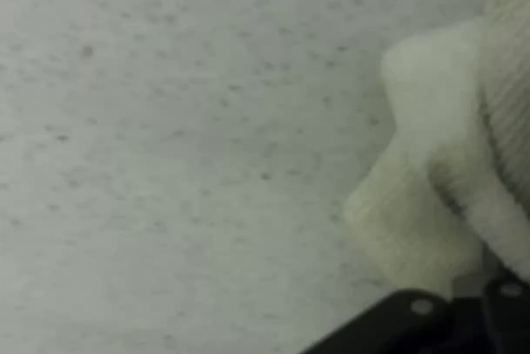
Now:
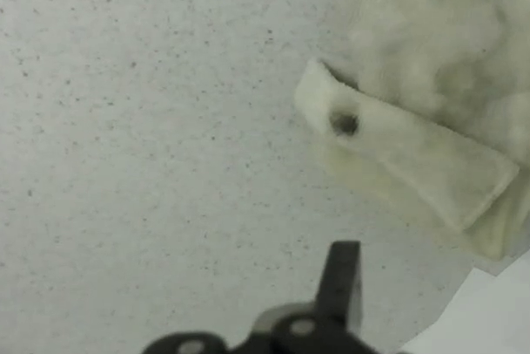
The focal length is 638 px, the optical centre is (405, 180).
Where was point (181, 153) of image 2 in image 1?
[217, 217]
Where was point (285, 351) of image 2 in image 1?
on the gripper
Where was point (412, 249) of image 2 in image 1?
out of view
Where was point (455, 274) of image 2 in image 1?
out of view
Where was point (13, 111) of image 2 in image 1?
out of view
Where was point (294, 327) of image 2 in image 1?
on the gripper
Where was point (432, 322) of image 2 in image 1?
out of view
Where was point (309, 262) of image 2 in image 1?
out of view
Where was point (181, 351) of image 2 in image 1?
on the gripper
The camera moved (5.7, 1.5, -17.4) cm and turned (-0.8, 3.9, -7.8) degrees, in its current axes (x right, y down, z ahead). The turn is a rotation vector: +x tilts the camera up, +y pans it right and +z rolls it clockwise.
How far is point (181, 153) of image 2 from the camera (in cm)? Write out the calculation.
In image 1: (217, 217)
Lens distortion: small
Without the rotation = (217, 217) rotated by (0.8, -3.9, 7.8) degrees = (166, 179)
Parallax in y = 179 − 153 = 26 px
Pixels from centre = 179 − 180 = -1 px
Depth = (focal length × move down − pixels from centre × move ahead) ÷ parallax = (638 × 1.5 − (-1) × (-17.4)) ÷ 26 = (957 − 17.4) ÷ 26 = 939.6 ÷ 26 = 36.1 cm
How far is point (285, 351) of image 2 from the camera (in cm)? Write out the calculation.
In image 1: it moves with the camera, so can't triangulate
Depth ≈ 10.9 cm
